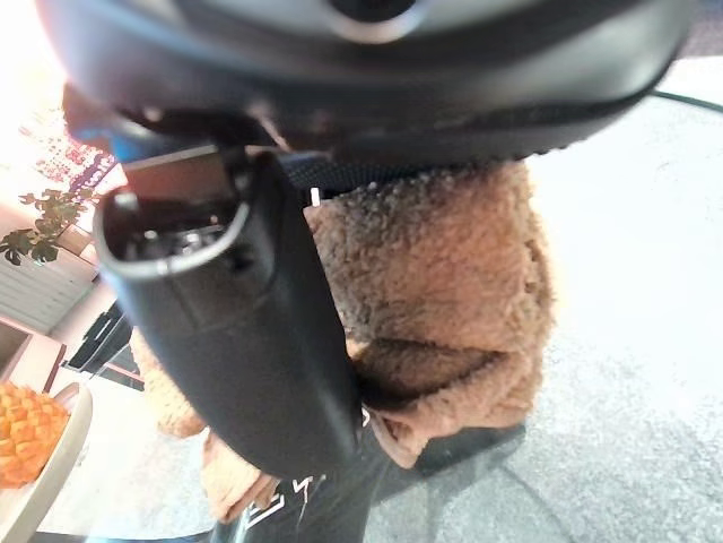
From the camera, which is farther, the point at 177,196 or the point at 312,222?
the point at 312,222

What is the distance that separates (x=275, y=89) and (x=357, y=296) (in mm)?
48

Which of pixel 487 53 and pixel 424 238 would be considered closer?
pixel 487 53

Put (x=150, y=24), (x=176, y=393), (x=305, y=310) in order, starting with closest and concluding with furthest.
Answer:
(x=150, y=24) → (x=305, y=310) → (x=176, y=393)

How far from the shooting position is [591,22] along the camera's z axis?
1.72 inches

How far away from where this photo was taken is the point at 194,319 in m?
0.06

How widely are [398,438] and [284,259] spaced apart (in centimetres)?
5.4

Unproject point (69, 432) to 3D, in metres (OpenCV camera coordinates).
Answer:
(-0.253, 0.133, 0.298)

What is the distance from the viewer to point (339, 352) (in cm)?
7.9

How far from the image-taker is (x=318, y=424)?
7.9 cm

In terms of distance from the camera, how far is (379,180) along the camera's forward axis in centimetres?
7.8

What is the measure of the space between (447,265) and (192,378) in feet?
0.19

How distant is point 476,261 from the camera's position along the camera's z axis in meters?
0.08

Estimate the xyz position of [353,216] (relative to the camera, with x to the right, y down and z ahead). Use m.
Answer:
(-0.002, -0.016, 0.083)

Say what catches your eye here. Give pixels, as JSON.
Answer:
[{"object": "cloth", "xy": [452, 307]}]

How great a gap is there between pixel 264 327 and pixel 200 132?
3.4 cm

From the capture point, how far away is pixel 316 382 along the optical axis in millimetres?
75

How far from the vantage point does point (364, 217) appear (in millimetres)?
81
